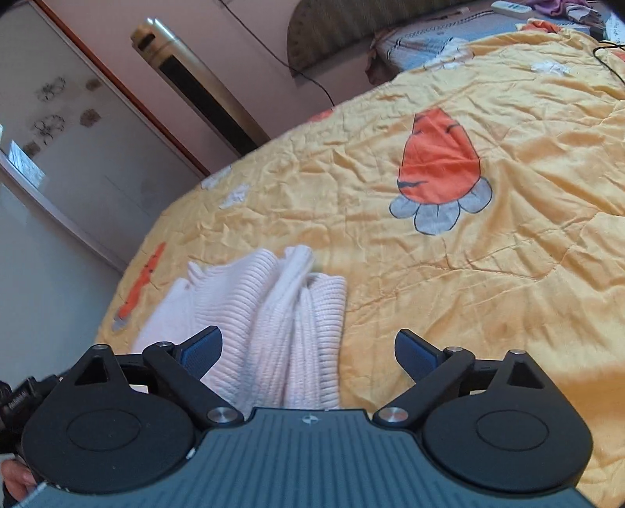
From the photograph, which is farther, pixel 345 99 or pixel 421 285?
pixel 345 99

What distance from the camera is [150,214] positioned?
114.6cm

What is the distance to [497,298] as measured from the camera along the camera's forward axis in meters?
0.155

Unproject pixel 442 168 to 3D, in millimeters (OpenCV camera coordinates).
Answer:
(130, -90, 250)

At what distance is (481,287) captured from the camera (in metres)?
0.166

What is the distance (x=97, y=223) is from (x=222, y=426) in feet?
3.860

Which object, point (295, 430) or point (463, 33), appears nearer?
point (295, 430)

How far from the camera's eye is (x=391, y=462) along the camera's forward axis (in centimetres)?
4.3

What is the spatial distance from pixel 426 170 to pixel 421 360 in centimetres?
22.1

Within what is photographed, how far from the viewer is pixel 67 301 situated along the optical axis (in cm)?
74.6

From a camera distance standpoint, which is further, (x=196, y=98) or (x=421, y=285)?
(x=196, y=98)

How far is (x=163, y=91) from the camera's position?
1.162m

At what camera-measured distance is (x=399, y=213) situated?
25.1 cm

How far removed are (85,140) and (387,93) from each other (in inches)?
47.48

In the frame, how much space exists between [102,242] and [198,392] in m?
1.134

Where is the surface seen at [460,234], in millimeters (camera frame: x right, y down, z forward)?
(116, -21, 199)

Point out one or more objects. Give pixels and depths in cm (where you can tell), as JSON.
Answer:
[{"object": "bedspread", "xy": [468, 273], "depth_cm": 17.8}, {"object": "sweater", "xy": [273, 312]}, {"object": "tall tower fan", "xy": [203, 90], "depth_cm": 75.9}]

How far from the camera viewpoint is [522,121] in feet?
0.710
